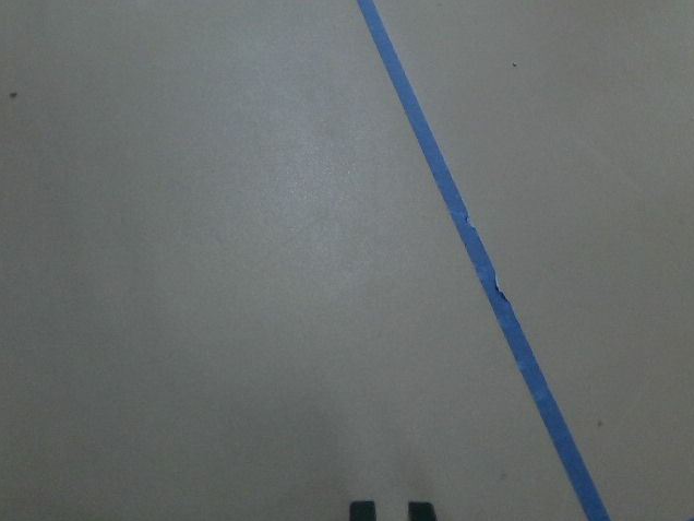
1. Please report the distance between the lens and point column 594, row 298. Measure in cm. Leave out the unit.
26.6
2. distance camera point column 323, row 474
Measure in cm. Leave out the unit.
22.5
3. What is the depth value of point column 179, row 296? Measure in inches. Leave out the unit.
9.7
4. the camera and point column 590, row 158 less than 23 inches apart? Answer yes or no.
yes
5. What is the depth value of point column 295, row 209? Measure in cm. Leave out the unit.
27.0
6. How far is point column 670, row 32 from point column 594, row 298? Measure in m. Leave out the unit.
0.212
